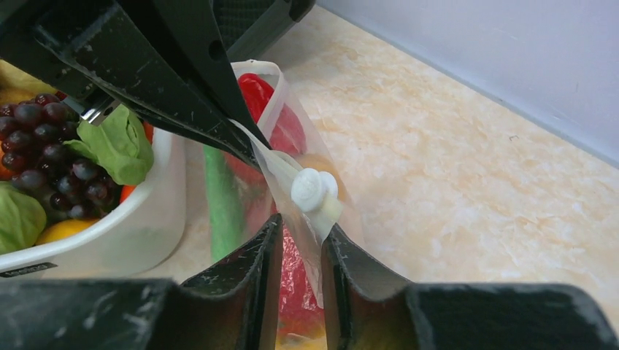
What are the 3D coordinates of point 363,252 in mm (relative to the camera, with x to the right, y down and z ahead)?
(17, 24, 100)

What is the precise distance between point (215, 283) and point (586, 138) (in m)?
0.628

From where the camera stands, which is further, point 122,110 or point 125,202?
point 122,110

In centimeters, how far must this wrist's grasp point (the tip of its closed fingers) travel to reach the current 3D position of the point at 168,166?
20.0

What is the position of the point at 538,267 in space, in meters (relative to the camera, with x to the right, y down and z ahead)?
(0.275, 0.109, 0.375)

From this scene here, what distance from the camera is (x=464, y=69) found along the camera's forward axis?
58.5 cm

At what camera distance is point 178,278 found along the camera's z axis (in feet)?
1.242

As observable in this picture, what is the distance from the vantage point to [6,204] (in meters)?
0.292

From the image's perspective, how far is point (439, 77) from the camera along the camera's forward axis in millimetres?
574

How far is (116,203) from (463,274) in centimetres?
42.1

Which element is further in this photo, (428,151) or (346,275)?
(428,151)

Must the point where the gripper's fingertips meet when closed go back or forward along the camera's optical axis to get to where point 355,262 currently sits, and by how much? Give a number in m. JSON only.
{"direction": "back", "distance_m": 0.058}

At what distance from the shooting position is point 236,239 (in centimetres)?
25.0

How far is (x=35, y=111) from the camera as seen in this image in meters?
0.301

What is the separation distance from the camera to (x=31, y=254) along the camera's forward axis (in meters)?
0.250

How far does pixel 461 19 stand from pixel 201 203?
0.525 metres

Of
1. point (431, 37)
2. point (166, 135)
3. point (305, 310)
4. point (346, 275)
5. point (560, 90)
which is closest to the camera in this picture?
point (346, 275)

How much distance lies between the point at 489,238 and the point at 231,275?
1.337ft

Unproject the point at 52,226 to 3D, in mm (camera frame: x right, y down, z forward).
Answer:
(-279, 53, 338)

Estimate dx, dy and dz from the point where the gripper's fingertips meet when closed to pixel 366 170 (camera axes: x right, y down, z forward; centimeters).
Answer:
(8.7, -3.1, 31.3)

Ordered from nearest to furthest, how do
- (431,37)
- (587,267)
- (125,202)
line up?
(125,202) < (587,267) < (431,37)

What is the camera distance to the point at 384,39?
0.675 metres

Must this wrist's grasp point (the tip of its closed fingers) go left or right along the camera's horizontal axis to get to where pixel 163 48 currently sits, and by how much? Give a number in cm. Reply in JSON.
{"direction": "left", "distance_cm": 5.0}

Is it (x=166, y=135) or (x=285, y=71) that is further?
(x=285, y=71)

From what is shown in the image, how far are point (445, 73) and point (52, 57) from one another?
24.75 inches

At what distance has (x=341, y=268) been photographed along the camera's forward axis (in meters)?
0.087

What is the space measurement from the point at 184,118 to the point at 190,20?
3.9cm
